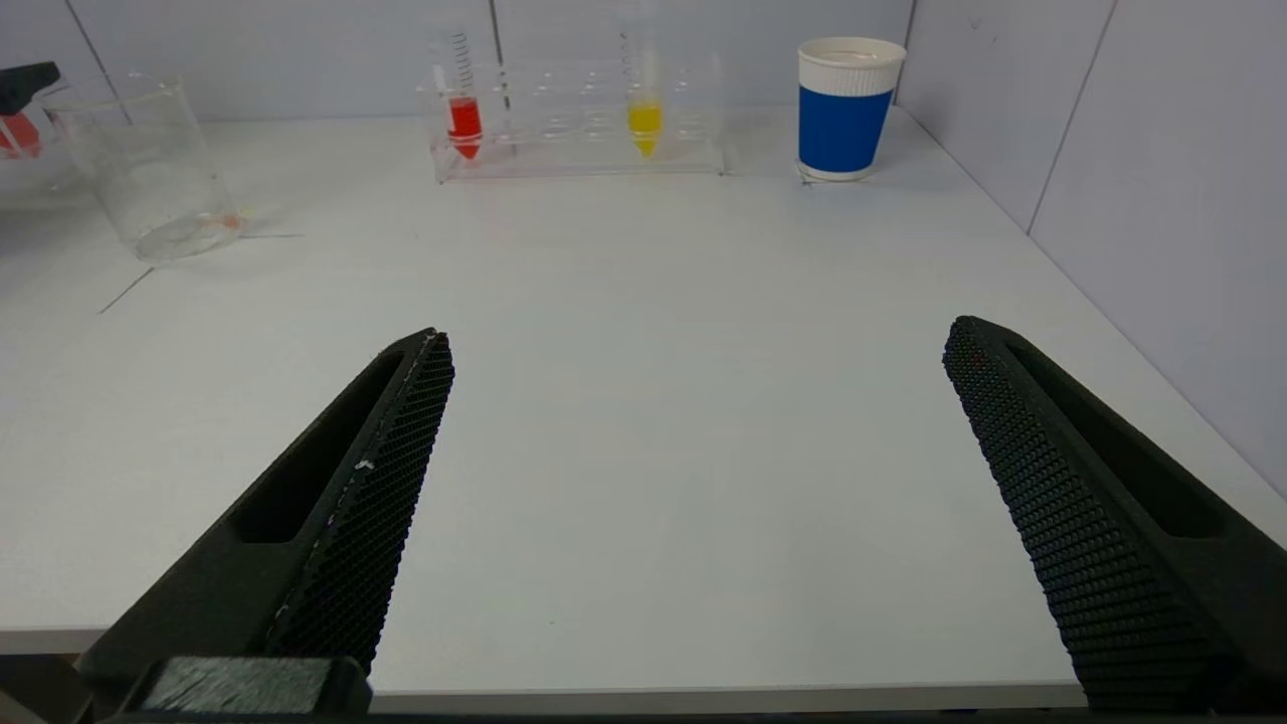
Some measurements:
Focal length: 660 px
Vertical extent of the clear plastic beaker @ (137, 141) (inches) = 4.0
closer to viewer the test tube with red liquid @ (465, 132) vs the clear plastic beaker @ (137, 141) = clear plastic beaker
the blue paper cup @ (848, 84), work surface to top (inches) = 3.6
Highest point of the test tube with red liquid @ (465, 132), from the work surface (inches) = 3.7
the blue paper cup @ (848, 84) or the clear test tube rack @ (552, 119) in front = blue paper cup
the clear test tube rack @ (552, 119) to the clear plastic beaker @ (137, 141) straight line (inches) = 12.8
